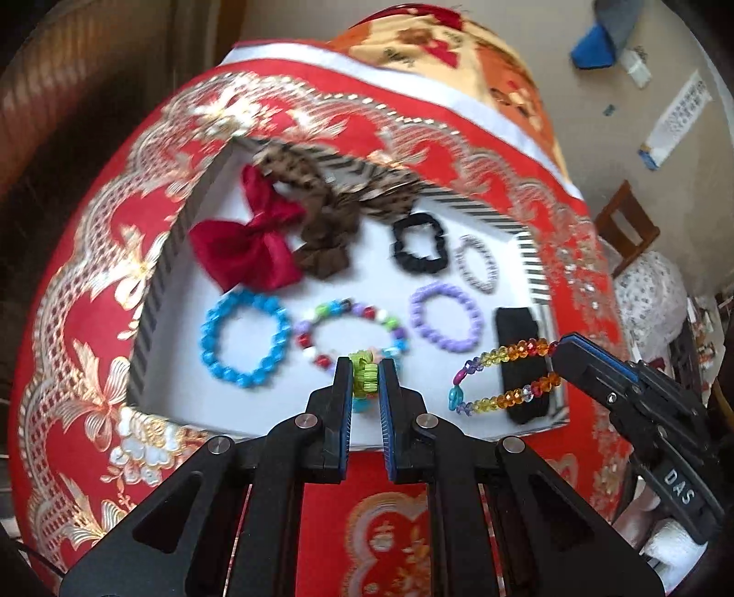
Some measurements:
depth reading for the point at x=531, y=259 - 276 mm.
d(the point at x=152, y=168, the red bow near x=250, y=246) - 164 mm.
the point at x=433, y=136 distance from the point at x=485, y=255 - 176 mm.
